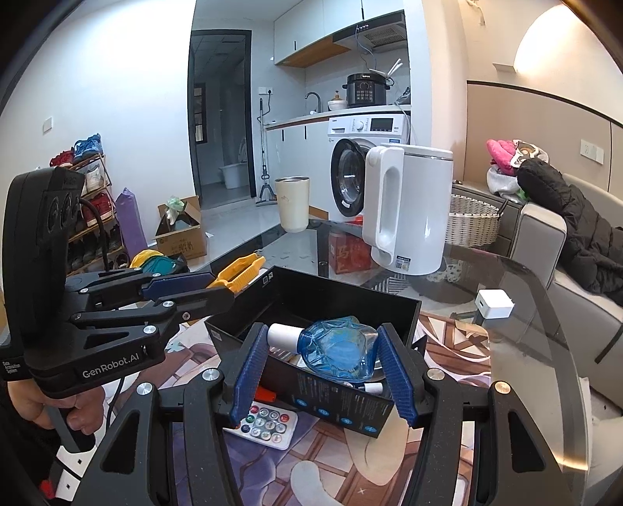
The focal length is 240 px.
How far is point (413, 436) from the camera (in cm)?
16.4
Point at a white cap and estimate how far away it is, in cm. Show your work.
Pixel: (282, 336)
Edges: (281, 349), (287, 325)
Apparent span = √((287 - 281)² + (349 - 325)²) = 25 px
Actual span ≈ 1.2 cm
Distance from the camera = focal length · actual span / apparent span = 240 · 1.2 / 25 = 11.5 cm
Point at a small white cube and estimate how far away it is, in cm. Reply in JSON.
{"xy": [491, 303], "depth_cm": 29.0}
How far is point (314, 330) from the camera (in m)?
0.113
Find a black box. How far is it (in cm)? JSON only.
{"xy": [288, 297], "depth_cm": 29.8}
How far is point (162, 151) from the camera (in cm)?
127.1
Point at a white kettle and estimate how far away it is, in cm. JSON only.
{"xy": [407, 190], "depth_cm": 34.6}
